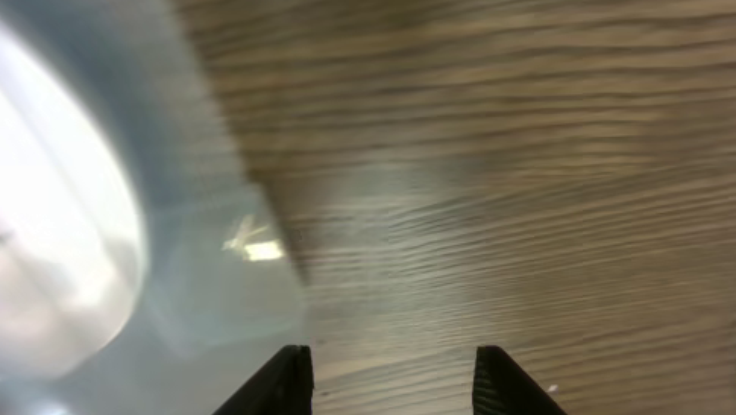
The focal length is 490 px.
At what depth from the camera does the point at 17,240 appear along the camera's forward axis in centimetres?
21.8

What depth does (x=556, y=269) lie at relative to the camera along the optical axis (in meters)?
0.227

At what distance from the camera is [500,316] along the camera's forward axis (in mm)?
243

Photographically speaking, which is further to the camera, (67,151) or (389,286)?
(389,286)

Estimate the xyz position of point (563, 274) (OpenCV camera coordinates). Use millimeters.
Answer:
(92, 31, 229)

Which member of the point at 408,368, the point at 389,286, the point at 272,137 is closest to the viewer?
the point at 272,137

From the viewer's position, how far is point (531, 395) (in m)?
0.071

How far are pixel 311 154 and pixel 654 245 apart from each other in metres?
0.159

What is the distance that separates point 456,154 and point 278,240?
8.7 centimetres

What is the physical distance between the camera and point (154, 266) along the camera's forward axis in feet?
0.753

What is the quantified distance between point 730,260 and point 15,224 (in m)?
0.320

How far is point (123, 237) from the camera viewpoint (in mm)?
220

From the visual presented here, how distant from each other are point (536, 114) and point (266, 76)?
104 millimetres

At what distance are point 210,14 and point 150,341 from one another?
169 millimetres

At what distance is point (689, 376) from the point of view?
266 millimetres

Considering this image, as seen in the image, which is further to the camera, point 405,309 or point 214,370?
point 214,370

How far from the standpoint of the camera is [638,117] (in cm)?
18.7

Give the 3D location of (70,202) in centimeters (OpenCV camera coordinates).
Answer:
(-12.4, -0.2, 20.9)

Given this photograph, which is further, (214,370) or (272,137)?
(214,370)

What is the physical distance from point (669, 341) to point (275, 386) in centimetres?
25.0

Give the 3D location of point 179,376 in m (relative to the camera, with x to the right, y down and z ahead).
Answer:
(-0.101, 0.090, 0.269)

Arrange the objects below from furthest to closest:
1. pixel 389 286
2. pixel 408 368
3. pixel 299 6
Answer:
pixel 408 368 → pixel 389 286 → pixel 299 6

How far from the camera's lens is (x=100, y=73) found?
182 mm
